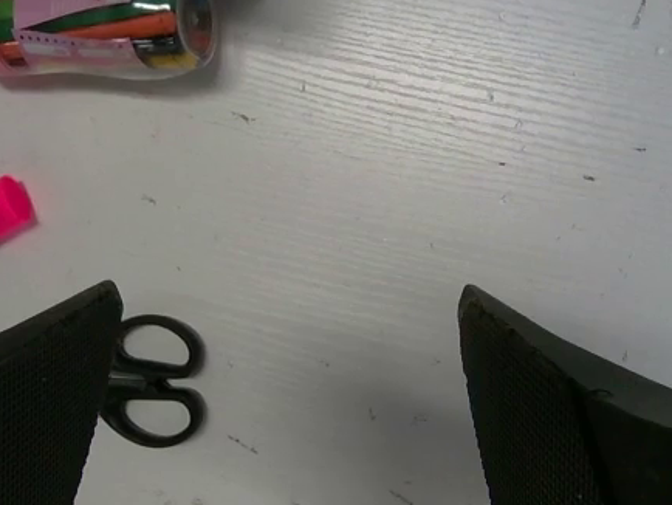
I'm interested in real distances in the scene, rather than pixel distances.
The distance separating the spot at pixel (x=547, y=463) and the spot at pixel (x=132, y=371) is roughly 239 millimetres.
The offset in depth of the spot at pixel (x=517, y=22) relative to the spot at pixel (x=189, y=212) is -38 millimetres.
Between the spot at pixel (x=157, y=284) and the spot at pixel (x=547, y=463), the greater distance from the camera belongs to the spot at pixel (x=157, y=284).
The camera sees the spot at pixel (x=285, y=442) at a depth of 286 millimetres.
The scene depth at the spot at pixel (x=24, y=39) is 257 millimetres.
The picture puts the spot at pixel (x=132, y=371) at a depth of 294 millimetres.
